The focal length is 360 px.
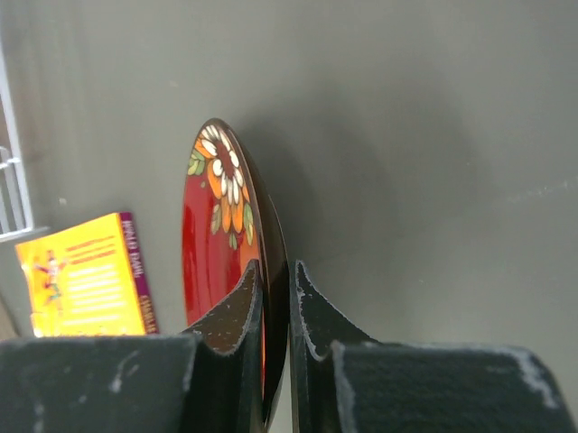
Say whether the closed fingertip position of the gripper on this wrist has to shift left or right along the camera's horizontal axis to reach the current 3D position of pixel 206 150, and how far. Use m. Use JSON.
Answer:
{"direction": "left", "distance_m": 0.041}

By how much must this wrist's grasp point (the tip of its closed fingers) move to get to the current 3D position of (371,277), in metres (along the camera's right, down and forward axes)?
(0.047, 0.010, 0.037)

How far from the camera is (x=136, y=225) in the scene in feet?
0.892

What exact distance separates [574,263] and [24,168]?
43.1 cm

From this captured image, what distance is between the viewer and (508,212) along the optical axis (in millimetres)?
154

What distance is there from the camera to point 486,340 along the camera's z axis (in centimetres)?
16.2

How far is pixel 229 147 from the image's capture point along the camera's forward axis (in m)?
0.163

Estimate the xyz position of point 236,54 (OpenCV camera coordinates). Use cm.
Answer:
(-3.2, -10.0, 21.3)

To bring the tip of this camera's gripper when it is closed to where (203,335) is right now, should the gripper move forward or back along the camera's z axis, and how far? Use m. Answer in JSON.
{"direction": "back", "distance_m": 0.074}

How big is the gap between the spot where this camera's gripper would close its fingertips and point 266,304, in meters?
0.053

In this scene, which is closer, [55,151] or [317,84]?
[317,84]

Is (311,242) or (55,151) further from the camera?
(55,151)

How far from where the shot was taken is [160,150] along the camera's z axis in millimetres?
252

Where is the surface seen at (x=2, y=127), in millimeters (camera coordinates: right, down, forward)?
(-290, -93, 354)

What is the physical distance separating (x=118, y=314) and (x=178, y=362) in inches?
10.85

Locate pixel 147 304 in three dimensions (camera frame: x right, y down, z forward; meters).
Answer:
(-0.108, 0.065, 0.268)

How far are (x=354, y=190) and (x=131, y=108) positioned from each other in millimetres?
183

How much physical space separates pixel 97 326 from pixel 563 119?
1.077 feet

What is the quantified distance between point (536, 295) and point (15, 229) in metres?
0.445

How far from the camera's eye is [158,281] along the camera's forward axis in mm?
266

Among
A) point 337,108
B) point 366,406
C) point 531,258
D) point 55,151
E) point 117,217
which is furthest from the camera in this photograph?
point 55,151

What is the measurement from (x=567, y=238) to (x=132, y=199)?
0.881 ft

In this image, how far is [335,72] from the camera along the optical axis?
7.27 inches

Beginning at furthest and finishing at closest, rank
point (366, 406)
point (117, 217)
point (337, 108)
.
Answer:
1. point (117, 217)
2. point (337, 108)
3. point (366, 406)

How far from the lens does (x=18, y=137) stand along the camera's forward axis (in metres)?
0.342

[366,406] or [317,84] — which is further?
[317,84]

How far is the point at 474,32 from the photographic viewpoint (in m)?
0.153
